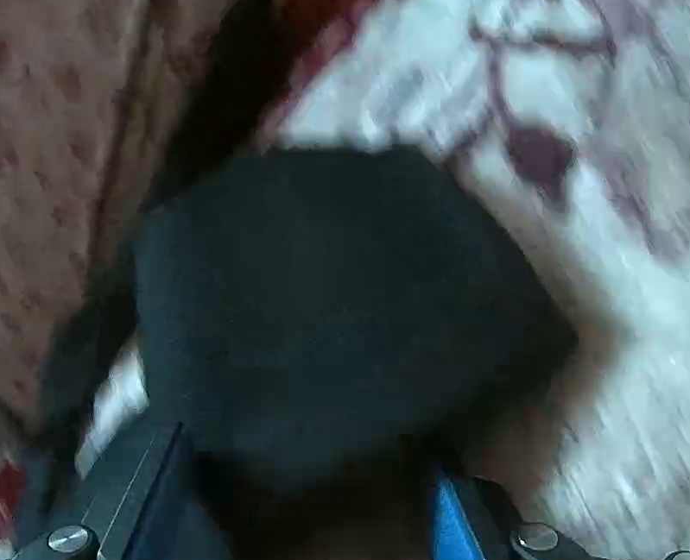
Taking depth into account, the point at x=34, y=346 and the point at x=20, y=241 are 14.2 centimetres apart.
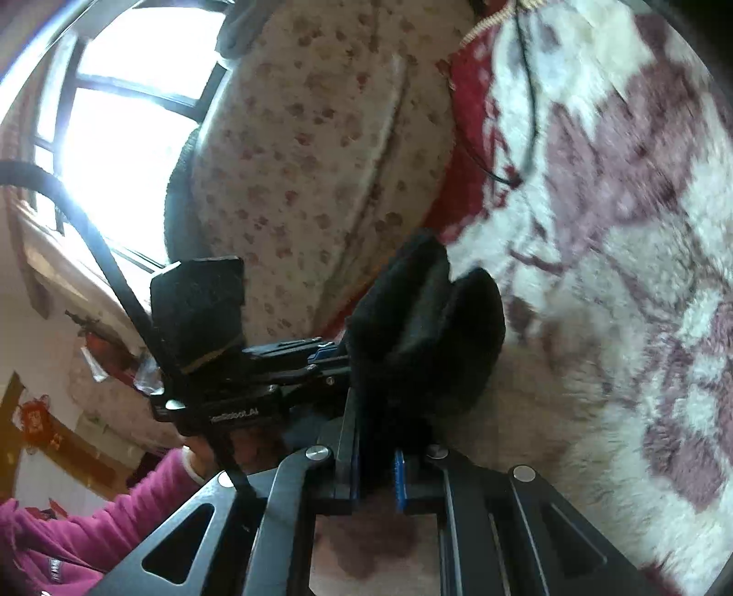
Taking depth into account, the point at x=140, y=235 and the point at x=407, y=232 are 165.1 centimetres apart.
